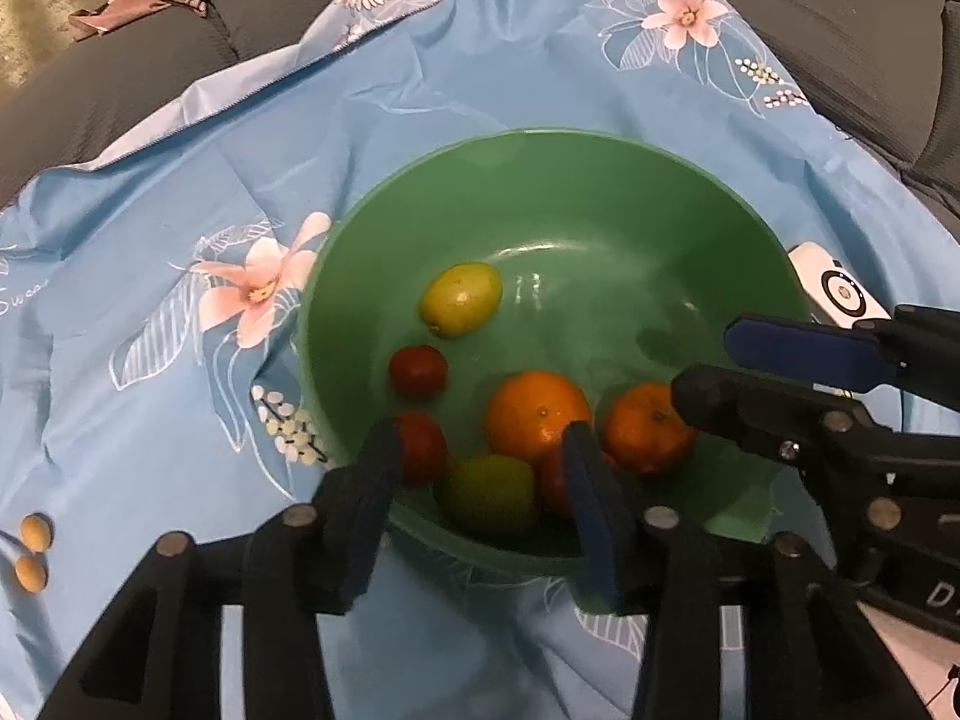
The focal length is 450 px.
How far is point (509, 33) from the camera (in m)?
0.49
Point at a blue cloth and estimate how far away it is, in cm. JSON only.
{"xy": [112, 381], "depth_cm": 20.7}
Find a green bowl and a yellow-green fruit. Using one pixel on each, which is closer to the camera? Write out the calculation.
Green bowl: pixel (624, 256), depth ~ 24.7 cm
Yellow-green fruit: pixel (463, 295), depth ~ 22.3 cm
Depths: 22.3 < 24.7
Closer: yellow-green fruit
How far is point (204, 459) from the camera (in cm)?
20.6
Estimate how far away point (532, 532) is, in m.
0.16
